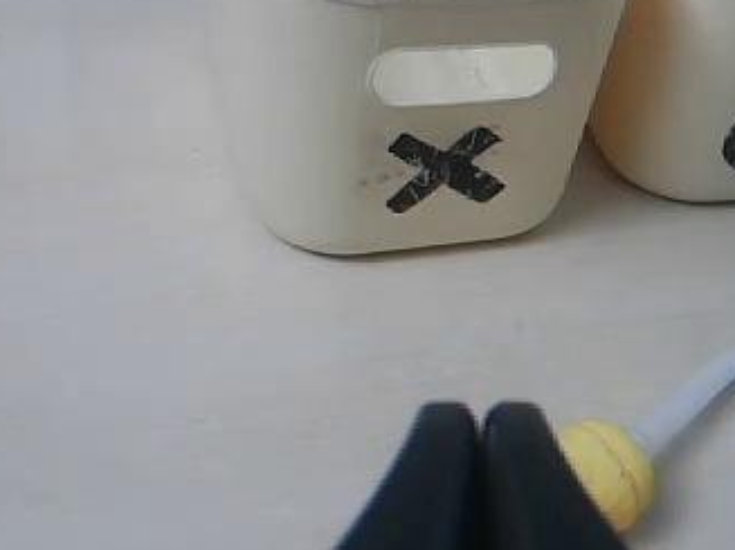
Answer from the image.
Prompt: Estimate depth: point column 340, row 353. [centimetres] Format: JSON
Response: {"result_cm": 47.5}

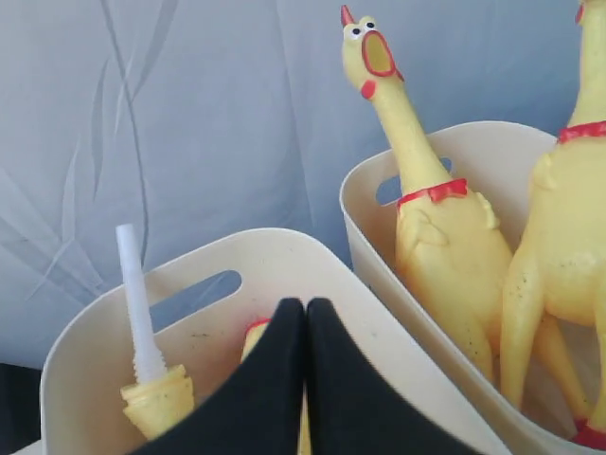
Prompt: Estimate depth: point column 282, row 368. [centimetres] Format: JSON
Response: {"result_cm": 8.2}

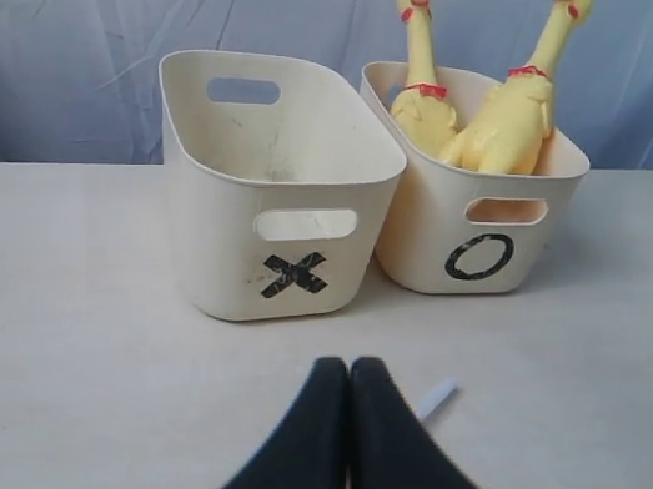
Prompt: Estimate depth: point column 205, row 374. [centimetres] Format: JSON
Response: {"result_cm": 46.9}

